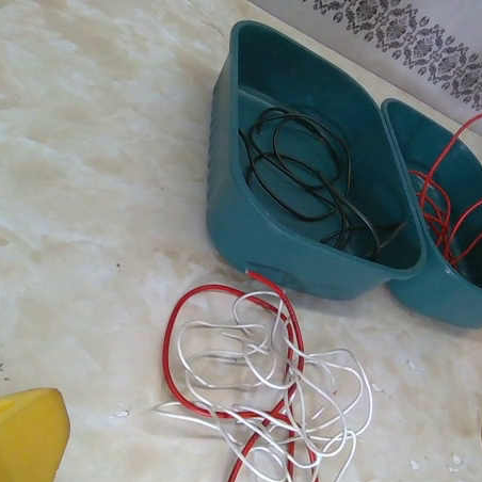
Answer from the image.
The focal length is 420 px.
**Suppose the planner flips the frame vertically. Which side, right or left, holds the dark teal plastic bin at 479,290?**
Right

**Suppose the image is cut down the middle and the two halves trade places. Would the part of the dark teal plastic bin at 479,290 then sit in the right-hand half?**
No

